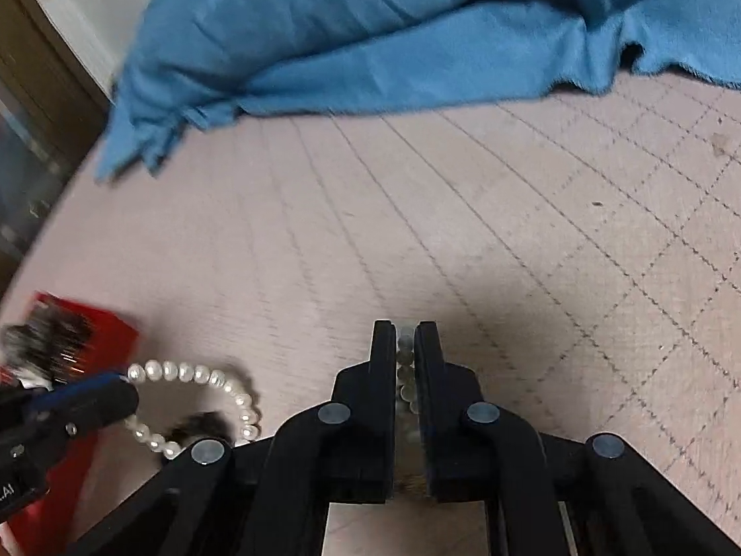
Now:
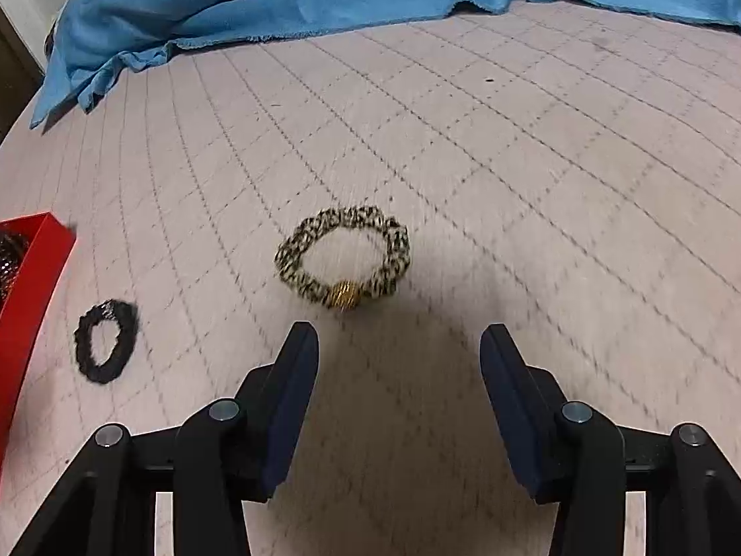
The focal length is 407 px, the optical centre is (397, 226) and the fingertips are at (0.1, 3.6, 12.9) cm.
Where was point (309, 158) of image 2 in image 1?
[387, 301]
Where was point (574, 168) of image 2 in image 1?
[687, 343]
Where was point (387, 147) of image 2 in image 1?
[478, 297]
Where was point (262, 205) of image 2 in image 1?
[333, 350]
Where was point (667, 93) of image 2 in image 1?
out of view
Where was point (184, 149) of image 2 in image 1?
[252, 250]
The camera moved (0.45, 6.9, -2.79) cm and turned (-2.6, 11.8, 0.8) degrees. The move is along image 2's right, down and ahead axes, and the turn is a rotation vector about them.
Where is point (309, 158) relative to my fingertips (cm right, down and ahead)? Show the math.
Match in image 1: (387, 301)
Lens distortion: small
With the camera's turn undone = (387, 301) rotated by (2.6, -11.8, -0.8) degrees = (303, 284)
Shift in y = 284 − 158 = 126 px
Pixels from centre = 284 − 226 = 58 px
Depth = (focal length × move down − pixels from centre × move ahead) / shift = (407 × 6.9 − 58 × (-2.79)) / 126 = (2808.3 − (-161.82)) / 126 = 2970.12 / 126 = 23.6 cm
Right of the camera ≈ -5.2 cm
Down from the camera ≈ -4.1 cm
From the fingertips = (right, down, depth) − fingertips = (-5.2, -4.1, 23.6) − (0.1, 3.6, 12.9) = (-5.3, -7.7, 10.7) cm
Would the fingertips close on that exact spot? no
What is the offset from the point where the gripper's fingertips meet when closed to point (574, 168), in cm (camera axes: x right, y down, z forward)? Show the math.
Match in image 1: (687, 343)
Lens distortion: too large to triangulate
Depth by eye ≈ 18.5 cm
Right of the camera ≈ 8.7 cm
Down from the camera ≈ -2.9 cm
From the fingertips = (right, down, depth) − fingertips = (8.7, -2.9, 18.5) − (0.1, 3.6, 12.9) = (8.6, -6.5, 5.6) cm
Would the fingertips close on that exact spot? no
